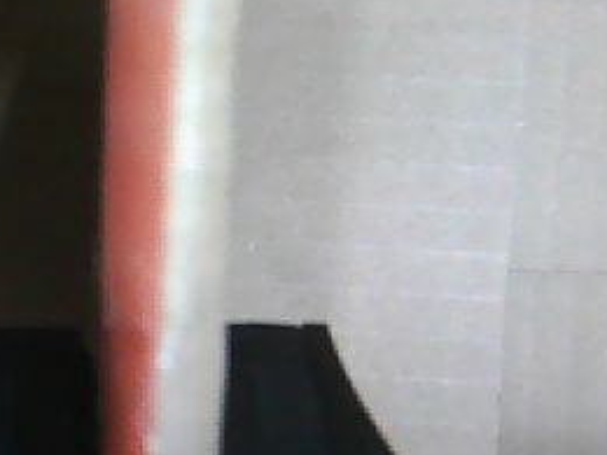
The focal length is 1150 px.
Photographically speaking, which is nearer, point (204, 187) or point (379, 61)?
point (204, 187)

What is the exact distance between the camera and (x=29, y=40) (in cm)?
23.6

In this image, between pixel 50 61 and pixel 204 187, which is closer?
pixel 204 187

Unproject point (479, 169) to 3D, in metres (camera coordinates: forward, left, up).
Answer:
(0.273, -0.040, 0.014)

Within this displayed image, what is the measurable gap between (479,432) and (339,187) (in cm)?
6.4

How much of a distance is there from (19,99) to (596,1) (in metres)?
0.131

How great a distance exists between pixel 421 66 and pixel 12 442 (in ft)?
0.620

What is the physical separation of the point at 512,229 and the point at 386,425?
0.053 metres

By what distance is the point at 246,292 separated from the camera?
25.8 centimetres

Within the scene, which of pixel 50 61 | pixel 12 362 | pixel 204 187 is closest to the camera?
pixel 204 187

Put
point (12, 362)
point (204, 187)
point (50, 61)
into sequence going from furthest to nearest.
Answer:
point (50, 61) → point (12, 362) → point (204, 187)

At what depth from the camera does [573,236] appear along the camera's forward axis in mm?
284

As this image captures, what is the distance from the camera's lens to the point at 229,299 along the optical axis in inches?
10.12

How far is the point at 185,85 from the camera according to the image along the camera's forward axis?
0.244ft

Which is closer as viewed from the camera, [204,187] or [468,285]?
[204,187]

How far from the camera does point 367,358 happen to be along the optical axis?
267 millimetres

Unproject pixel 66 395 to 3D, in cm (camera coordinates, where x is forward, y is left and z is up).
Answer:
(9.3, 1.9, -1.3)

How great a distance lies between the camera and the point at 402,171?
0.266 m

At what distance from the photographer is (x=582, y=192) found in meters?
0.283

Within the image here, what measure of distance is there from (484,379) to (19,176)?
0.378 ft

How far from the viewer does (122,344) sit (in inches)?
3.16

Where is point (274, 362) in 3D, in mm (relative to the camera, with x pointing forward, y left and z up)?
(96, 2, -11)
